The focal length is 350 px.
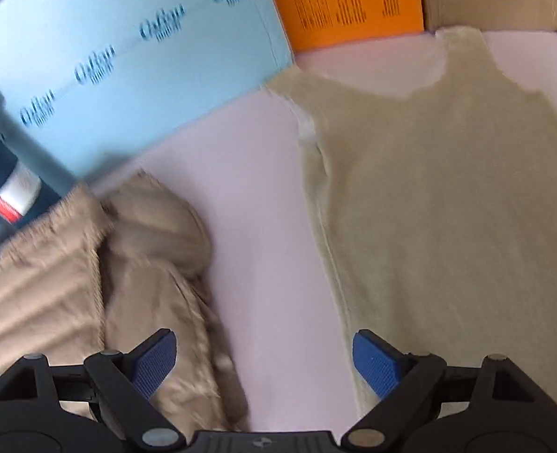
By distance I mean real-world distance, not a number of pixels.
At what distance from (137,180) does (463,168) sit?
0.324 m

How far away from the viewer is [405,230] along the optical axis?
0.261 meters

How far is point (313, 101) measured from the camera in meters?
0.383

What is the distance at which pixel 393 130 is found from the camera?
1.067ft

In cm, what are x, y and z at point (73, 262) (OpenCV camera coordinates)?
(-19.3, 3.1, 29.0)

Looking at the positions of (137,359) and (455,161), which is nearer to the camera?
(137,359)

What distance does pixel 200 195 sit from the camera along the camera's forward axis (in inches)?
13.85

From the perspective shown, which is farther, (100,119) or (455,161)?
(100,119)

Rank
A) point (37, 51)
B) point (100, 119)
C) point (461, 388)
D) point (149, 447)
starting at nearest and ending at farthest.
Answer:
point (149, 447), point (461, 388), point (37, 51), point (100, 119)

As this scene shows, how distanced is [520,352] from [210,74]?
41.8 centimetres

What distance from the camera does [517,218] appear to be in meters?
0.236

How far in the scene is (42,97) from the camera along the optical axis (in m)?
0.316

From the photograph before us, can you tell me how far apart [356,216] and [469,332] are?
0.425 feet

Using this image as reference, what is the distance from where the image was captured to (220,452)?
0.052 m

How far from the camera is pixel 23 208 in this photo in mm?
319

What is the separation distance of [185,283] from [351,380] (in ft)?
0.453

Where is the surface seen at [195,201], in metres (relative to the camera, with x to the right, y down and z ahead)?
(-0.083, -0.026, 0.349)
